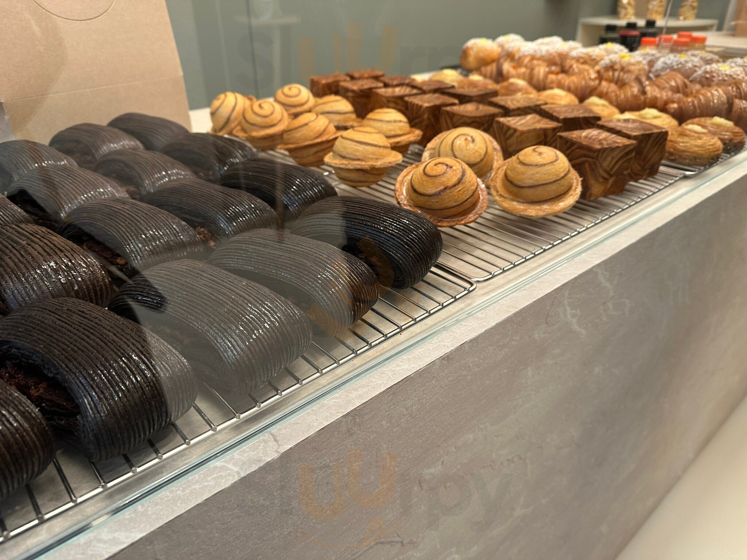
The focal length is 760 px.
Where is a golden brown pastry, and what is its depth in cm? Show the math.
Position in the image: (442, 192)
Endpoints: (397, 181), (487, 202)
Apparent span = sqrt((487 - 397)**2 + (202 - 181)**2) = 92 px
Real span ~ 8.2 cm
Depth = focal length * real span / apparent span = 760 * 8.2 / 92 = 67.7 cm
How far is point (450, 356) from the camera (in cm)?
56.5
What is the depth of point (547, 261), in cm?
66.3
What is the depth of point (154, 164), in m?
0.705
